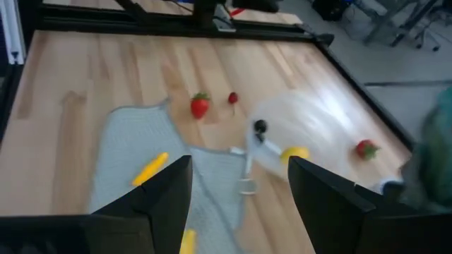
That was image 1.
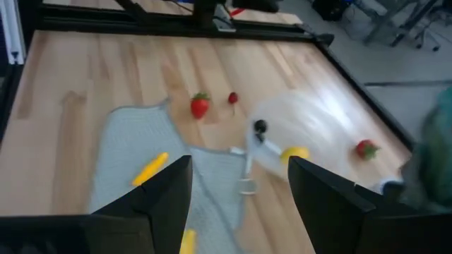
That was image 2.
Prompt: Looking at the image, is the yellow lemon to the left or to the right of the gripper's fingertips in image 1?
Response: right

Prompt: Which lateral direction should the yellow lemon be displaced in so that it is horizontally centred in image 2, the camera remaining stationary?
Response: left

